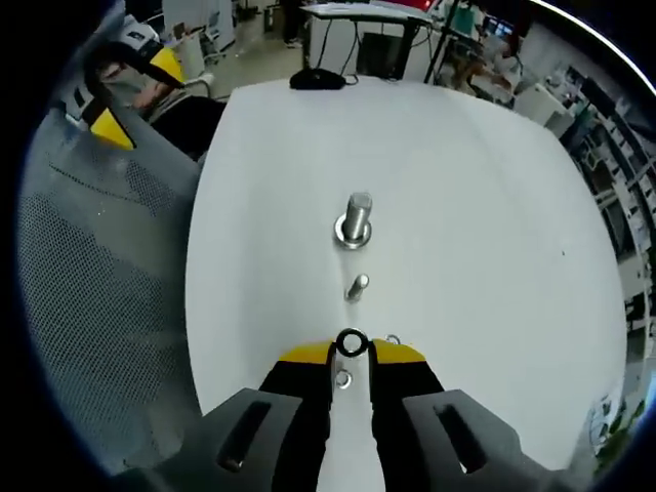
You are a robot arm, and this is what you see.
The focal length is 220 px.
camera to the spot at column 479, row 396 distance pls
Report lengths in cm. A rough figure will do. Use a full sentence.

Measured from the camera, the spot at column 479, row 396 is 17 cm away.

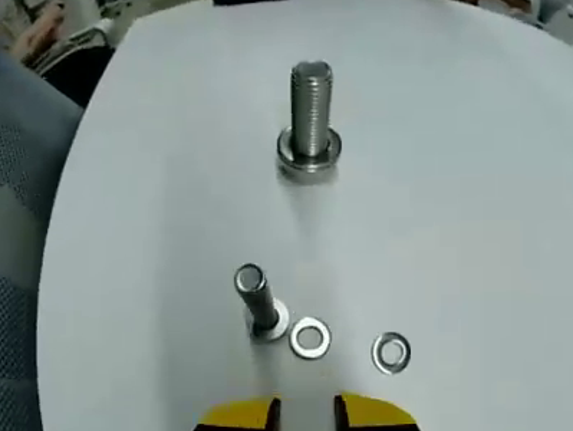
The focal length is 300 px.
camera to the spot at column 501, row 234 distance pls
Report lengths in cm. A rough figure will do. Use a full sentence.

Measured from the camera, the spot at column 501, row 234 is 16 cm away.

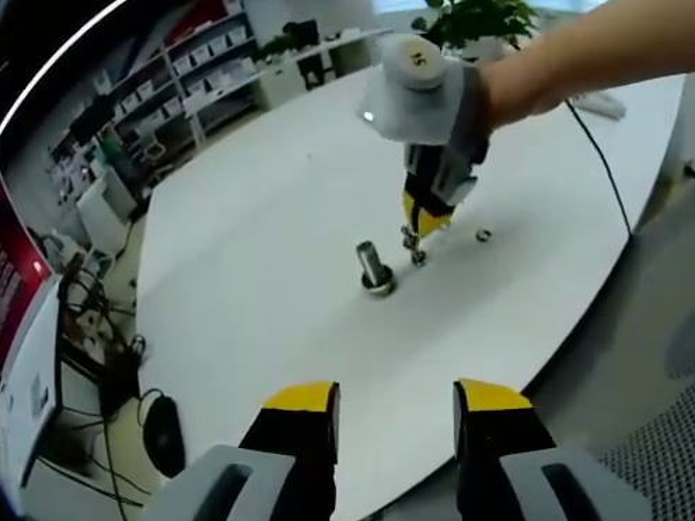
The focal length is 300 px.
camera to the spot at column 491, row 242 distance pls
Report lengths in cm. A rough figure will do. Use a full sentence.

Measured from the camera, the spot at column 491, row 242 is 33 cm away.

